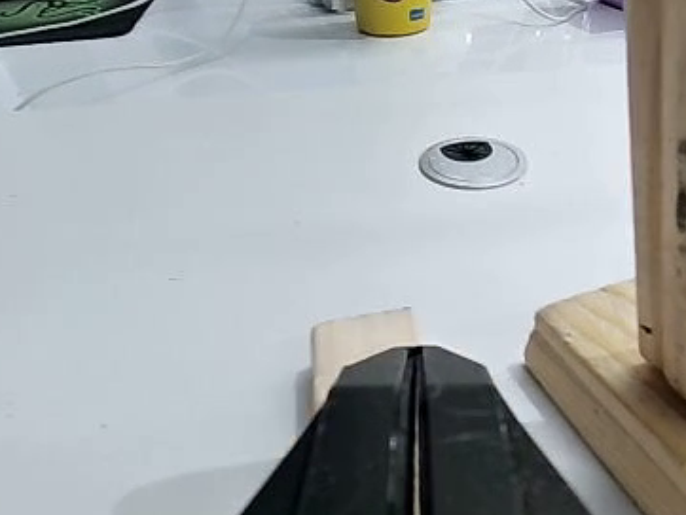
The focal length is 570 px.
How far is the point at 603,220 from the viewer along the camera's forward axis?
0.855 feet

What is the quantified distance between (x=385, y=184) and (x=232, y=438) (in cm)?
16.9

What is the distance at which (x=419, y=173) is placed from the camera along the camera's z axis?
31.4cm

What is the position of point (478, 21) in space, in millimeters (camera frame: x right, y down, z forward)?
(129, -220, 559)

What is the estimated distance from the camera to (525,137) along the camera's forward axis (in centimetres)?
34.0

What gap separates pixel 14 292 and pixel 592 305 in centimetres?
23.1

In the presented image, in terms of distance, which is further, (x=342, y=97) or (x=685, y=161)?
(x=342, y=97)

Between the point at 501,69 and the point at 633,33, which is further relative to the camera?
the point at 501,69

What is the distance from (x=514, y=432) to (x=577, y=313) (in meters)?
0.117

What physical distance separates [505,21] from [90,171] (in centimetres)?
39.6

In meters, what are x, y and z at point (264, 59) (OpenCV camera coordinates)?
(-0.062, -0.161, 0.507)

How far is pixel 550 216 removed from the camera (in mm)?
268

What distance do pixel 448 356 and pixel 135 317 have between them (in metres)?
0.174

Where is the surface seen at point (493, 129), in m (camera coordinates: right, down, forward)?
(0.093, -0.078, 0.354)

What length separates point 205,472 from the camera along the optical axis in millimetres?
171

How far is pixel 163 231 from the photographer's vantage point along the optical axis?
11.37 inches

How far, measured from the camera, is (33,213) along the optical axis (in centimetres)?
31.5

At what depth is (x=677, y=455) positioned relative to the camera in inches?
5.05

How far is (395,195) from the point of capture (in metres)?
0.297

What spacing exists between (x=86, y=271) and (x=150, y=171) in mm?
95

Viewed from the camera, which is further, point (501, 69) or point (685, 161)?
point (501, 69)

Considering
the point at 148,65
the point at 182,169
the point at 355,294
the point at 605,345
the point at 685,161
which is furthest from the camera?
the point at 148,65

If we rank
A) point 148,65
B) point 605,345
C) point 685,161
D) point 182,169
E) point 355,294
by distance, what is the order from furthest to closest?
point 148,65, point 182,169, point 355,294, point 605,345, point 685,161
